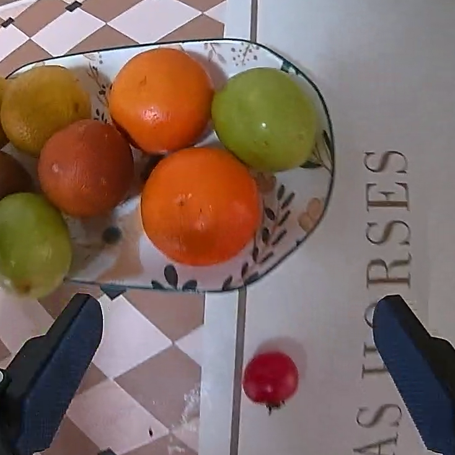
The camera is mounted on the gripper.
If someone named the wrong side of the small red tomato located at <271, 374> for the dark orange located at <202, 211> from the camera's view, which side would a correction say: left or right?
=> Left.
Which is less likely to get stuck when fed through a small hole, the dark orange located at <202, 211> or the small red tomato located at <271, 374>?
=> The small red tomato.
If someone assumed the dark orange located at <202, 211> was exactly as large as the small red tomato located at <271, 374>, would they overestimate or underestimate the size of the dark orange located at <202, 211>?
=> Underestimate.
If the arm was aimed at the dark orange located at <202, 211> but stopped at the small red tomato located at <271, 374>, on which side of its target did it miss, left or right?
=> Right.
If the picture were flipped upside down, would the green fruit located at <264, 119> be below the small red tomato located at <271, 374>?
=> Yes.
